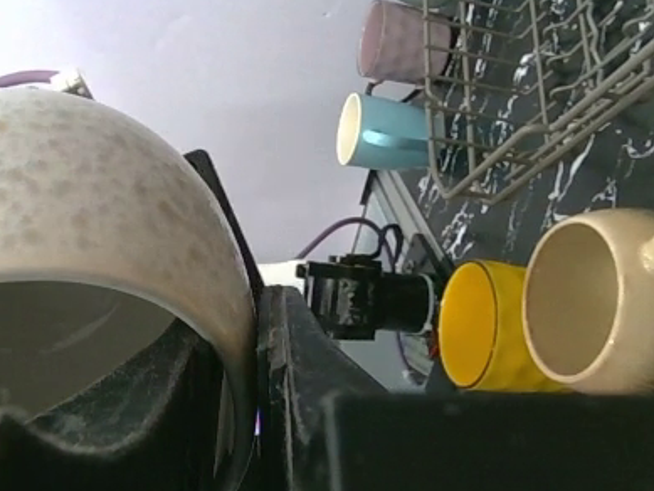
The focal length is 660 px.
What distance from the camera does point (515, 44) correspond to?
23.87 inches

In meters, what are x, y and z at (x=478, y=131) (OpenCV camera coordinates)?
(0.149, -0.113, 0.664)

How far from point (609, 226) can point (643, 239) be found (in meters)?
0.016

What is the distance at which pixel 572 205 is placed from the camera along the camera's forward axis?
503 mm

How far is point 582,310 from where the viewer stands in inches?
15.14

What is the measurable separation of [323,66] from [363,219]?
22.0cm

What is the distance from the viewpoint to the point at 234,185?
0.950 metres

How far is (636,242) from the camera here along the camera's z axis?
31.9 centimetres

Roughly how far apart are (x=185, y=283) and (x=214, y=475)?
0.128 ft

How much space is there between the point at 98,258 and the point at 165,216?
1.7 cm

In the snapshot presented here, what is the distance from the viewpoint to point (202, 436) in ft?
0.324

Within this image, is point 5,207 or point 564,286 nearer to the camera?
point 5,207

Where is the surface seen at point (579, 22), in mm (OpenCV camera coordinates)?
(194, -172, 514)

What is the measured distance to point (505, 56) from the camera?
0.622 metres

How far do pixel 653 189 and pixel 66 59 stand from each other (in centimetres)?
68.7

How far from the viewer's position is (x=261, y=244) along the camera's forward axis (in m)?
1.018

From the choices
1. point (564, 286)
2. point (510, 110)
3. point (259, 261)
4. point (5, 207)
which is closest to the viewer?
point (5, 207)

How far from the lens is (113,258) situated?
101 millimetres

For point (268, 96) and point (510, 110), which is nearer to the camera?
point (510, 110)

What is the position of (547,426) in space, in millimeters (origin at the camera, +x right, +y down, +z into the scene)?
(11, 9, 34)

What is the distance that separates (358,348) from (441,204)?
11.77 inches

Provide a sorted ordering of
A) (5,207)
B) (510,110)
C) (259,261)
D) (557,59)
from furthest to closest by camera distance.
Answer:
(259,261) > (510,110) > (557,59) > (5,207)

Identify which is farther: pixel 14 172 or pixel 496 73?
pixel 496 73
